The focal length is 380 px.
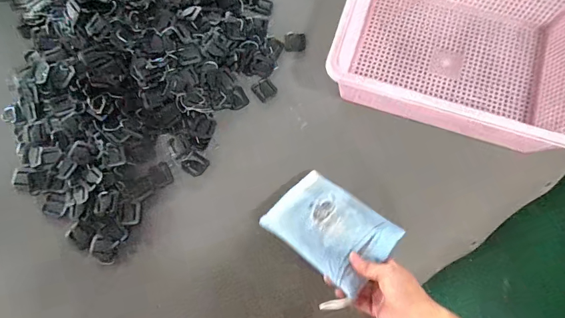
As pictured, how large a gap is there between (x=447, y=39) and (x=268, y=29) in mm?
319

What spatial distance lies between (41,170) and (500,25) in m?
0.818

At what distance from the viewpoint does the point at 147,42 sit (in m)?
0.644

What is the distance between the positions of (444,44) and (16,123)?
751mm

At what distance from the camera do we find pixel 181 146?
2.031 ft

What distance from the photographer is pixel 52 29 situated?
66.5cm

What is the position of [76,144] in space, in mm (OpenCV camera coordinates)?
(-336, -23, 617)

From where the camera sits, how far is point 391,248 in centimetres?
49.0

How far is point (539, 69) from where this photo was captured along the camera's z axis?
2.131ft

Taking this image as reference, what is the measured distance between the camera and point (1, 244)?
26.50 inches

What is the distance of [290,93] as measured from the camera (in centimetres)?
65.5

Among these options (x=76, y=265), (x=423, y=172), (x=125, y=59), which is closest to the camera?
(x=76, y=265)

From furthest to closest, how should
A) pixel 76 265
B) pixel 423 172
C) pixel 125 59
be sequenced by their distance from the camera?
pixel 423 172 → pixel 125 59 → pixel 76 265

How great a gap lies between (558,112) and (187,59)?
0.598 meters

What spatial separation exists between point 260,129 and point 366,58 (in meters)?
0.227

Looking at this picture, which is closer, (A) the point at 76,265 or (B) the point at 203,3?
(A) the point at 76,265

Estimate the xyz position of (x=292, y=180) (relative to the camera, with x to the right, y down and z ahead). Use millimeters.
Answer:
(16, 34, 601)

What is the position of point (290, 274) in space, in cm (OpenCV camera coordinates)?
(1.3, 17.7, 57.9)

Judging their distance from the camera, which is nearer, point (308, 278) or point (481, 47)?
point (308, 278)

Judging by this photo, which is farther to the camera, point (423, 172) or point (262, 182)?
point (423, 172)

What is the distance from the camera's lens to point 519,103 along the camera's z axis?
639 millimetres

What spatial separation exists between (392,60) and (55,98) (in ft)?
1.915

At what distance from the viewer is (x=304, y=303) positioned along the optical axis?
0.567m
